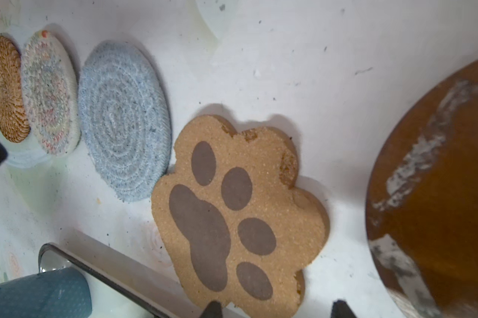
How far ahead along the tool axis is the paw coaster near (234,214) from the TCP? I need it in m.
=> 0.057m
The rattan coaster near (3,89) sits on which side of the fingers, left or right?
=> Left
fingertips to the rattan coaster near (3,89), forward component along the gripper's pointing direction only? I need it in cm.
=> 23.6cm
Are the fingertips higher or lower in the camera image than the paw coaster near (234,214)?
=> Lower
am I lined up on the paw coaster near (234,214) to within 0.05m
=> Yep
